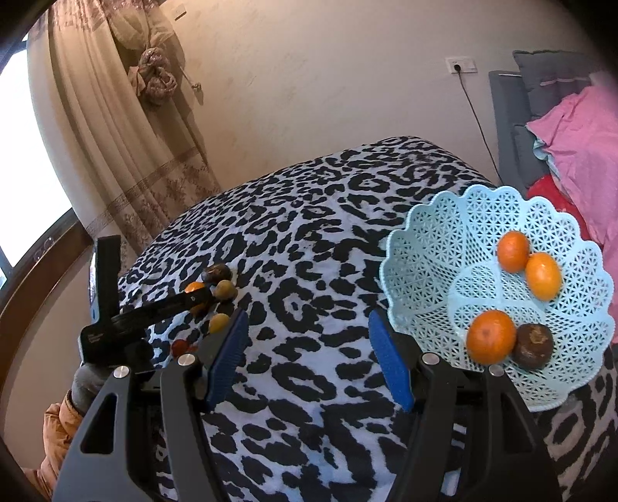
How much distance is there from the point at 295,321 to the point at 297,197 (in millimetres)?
260

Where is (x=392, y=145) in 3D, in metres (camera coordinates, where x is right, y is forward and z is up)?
(0.197, 0.479, 0.247)

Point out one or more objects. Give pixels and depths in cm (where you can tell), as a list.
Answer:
- wall socket [462,61]
- basket [433,270]: 19.8 cm

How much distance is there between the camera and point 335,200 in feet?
1.21

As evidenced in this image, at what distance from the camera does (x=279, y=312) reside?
247 mm

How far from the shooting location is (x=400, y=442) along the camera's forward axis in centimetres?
11.1

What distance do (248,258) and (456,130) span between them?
1.26m

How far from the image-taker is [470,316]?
161mm

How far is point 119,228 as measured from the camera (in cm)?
65.8

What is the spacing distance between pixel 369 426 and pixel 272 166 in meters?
1.32

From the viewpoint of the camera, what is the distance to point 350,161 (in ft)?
1.59

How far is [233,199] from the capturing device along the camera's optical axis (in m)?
0.55

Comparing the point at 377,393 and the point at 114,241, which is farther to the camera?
the point at 114,241

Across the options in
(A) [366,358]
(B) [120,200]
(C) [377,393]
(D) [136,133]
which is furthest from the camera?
(D) [136,133]

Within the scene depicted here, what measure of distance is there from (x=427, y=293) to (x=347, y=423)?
12.6cm

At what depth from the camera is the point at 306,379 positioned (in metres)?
0.18

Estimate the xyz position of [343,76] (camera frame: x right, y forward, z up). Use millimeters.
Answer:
(181, 911, 858)

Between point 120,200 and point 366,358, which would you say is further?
point 120,200
